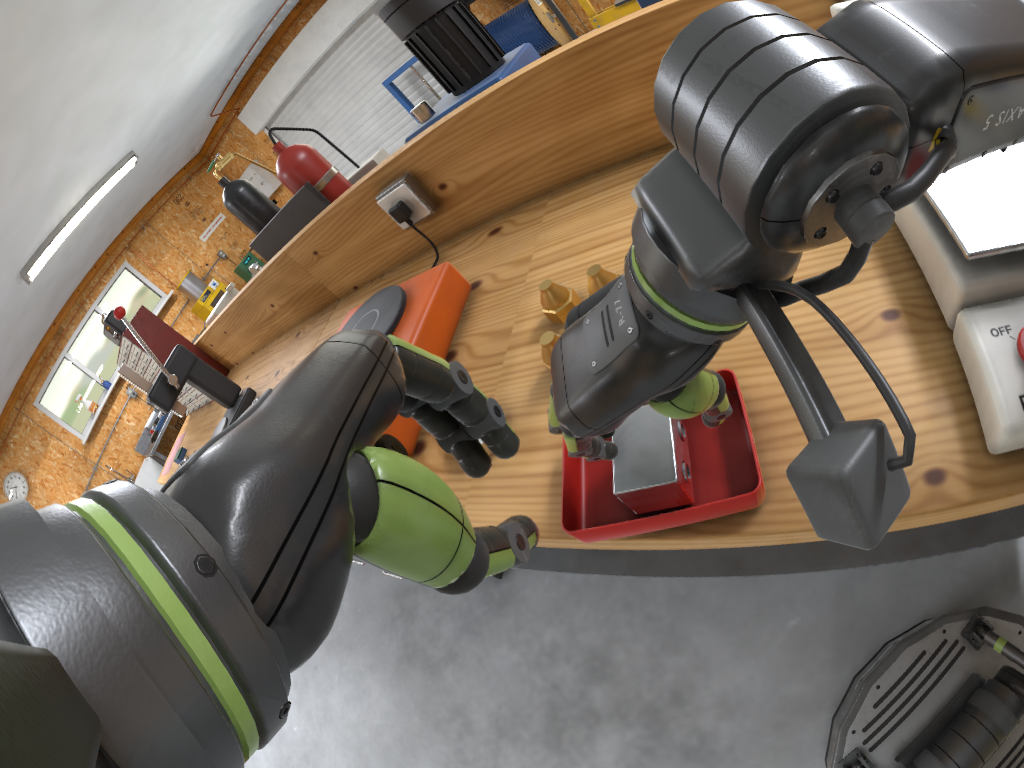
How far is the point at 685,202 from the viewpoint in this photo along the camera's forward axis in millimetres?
129

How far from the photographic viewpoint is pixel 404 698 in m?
1.311

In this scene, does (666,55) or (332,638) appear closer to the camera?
(666,55)

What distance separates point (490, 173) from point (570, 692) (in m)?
1.319

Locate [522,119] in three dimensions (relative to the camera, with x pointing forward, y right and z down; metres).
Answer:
(0.648, 0.018, -0.444)

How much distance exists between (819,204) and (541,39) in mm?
3168

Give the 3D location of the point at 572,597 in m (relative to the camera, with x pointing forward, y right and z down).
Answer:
(1.219, 0.183, 0.646)

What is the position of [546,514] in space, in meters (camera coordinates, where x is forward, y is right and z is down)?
(0.397, 0.032, 0.121)

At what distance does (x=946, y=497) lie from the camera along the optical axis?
190 millimetres

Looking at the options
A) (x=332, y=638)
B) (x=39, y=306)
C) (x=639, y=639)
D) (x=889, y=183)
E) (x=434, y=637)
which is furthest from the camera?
(x=39, y=306)

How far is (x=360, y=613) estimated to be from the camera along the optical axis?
66.40 inches

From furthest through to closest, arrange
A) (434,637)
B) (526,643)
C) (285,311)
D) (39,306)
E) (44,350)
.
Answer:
(44,350)
(39,306)
(434,637)
(285,311)
(526,643)

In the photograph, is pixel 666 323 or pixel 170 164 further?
pixel 170 164

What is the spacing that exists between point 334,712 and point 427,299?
1858 mm

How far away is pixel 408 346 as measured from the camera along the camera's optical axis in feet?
0.498

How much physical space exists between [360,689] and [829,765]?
1665 mm

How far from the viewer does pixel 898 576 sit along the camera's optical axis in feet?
2.280

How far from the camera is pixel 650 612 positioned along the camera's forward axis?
1056 mm

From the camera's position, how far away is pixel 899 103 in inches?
2.51

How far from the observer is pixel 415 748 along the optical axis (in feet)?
3.792

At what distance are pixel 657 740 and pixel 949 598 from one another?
81.0 cm

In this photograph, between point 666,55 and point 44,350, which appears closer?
point 666,55

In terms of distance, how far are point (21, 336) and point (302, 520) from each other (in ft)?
14.212
